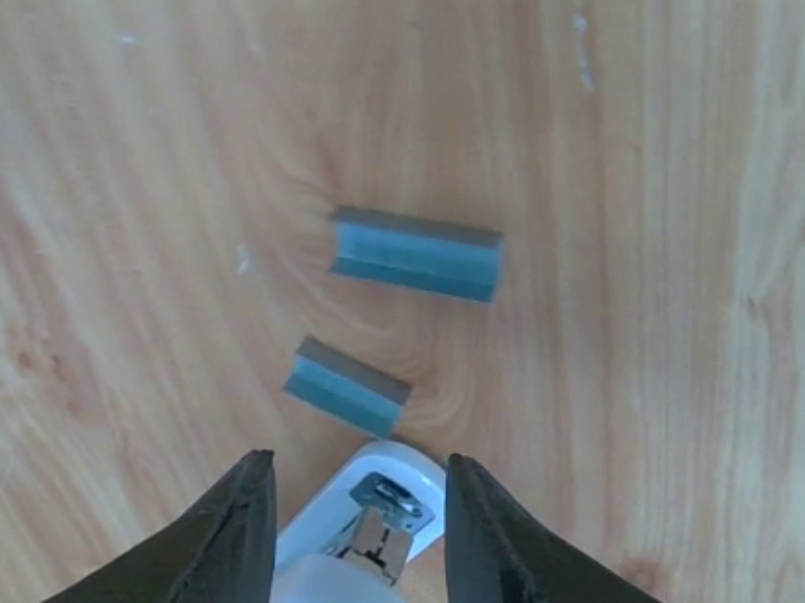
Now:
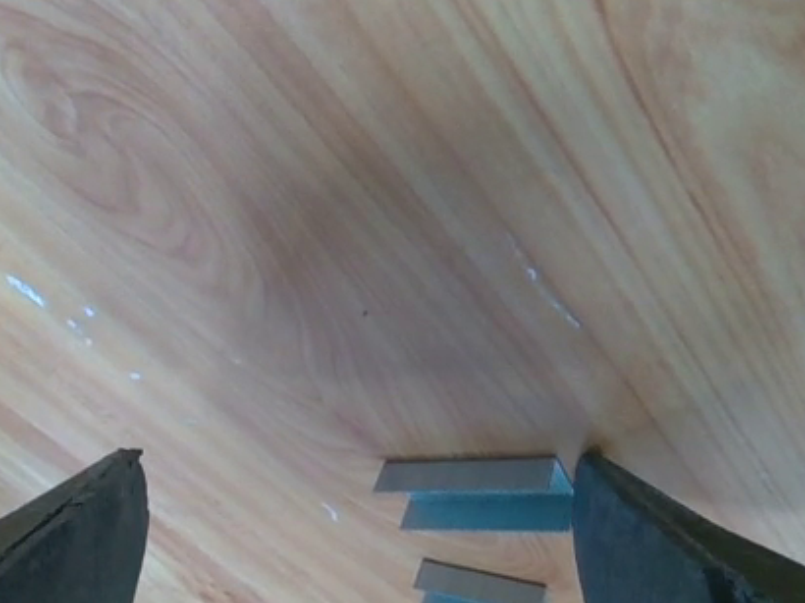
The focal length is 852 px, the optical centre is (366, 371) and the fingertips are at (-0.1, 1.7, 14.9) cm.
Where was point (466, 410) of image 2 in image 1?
[446, 162]
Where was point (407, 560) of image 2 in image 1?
[288, 337]
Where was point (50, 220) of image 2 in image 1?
out of view
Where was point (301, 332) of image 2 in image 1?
[338, 32]
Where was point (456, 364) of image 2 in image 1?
[465, 106]
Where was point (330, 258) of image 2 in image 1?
out of view
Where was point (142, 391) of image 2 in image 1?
[123, 61]
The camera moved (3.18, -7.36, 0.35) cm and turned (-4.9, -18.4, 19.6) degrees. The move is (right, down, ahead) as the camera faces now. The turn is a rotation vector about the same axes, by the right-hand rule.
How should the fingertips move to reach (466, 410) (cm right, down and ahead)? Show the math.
Match in image 1: (446, 162)
Lens distortion: small
Corrected for the turn = (446, 162) rotated by (4.9, 18.4, -19.6) degrees = (642, -1)
Parallax in y = -1 - 410 = -411 px
Pixels from centre = -1 - 371 = -372 px
Depth = (focal length * move down - pixels from centre * move ahead) / parallax = (852 * (-7.36) - (-372) * 0.35) / (-411) = (-6270.72 - (-130.2)) / (-411) = -6140.52 / (-411) = 14.9 cm
Right of the camera = (x - centre x) * depth / focal length = (466 - 366) * 14.9 / 852 = 1.7 cm
Down from the camera = (y - centre y) * depth / focal length = (410 - 371) * 14.9 / 852 = 0.7 cm
Offset = (right, down, depth) - fingertips = (1.7, 0.7, 14.9) - (-0.1, 1.7, 14.9) = (1.8, -1.0, 0.0) cm
Would the fingertips close on that exact spot? maybe
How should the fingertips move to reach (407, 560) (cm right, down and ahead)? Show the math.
Match in image 1: (288, 337)
Lens distortion: small
Corrected for the turn = (288, 337) rotated by (4.9, 18.4, -19.6) degrees = (540, 244)
Parallax in y = 244 - 560 = -316 px
Pixels from centre = 244 - 371 = -127 px
Depth = (focal length * move down - pixels from centre * move ahead) / parallax = (852 * (-7.36) - (-127) * 0.35) / (-316) = (-6270.72 - (-44.45)) / (-316) = -6226.27 / (-316) = 19.7 cm
Right of the camera = (x - centre x) * depth / focal length = (407 - 366) * 19.7 / 852 = 0.9 cm
Down from the camera = (y - centre y) * depth / focal length = (560 - 371) * 19.7 / 852 = 4.4 cm
Offset = (right, down, depth) - fingertips = (0.9, 4.4, 19.7) - (-0.1, 1.7, 14.9) = (1.0, 2.7, 4.8) cm
Would the fingertips close on that exact spot? no
